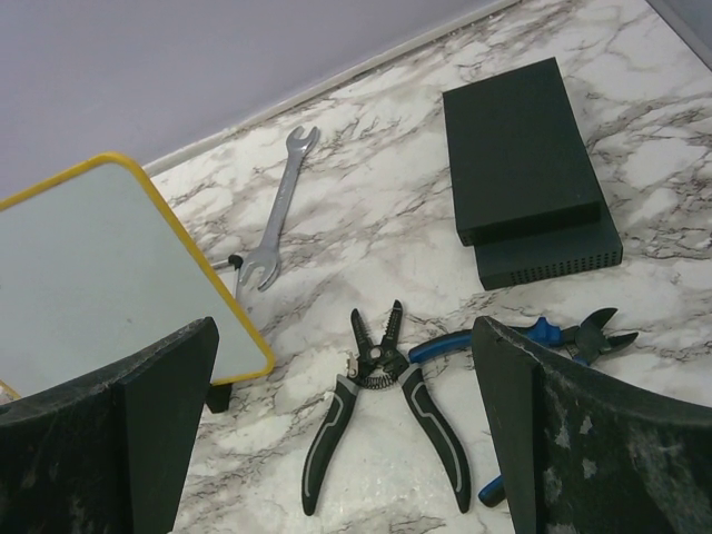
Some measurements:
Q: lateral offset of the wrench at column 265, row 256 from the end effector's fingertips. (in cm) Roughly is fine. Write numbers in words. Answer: Left by nine centimetres.
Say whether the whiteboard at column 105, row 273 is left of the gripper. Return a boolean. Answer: True
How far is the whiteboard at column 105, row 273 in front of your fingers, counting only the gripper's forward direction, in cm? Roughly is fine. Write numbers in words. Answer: Thirteen centimetres.
